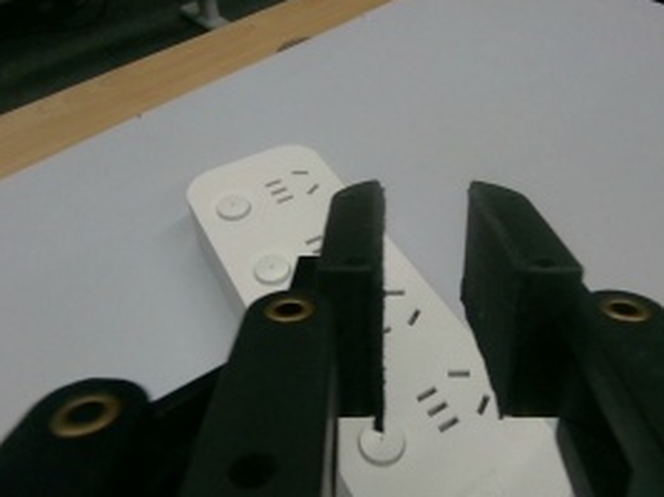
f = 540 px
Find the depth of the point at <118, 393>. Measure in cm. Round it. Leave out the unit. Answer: 7
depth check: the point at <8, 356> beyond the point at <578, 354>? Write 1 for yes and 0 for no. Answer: 1
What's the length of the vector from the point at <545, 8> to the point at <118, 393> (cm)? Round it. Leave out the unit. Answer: 46
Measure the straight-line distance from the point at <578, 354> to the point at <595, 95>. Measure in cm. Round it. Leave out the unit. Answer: 33
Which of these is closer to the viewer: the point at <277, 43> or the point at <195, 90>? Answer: point at <195, 90>
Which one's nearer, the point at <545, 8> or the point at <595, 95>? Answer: point at <595, 95>
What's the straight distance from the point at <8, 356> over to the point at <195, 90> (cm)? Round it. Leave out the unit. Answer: 20
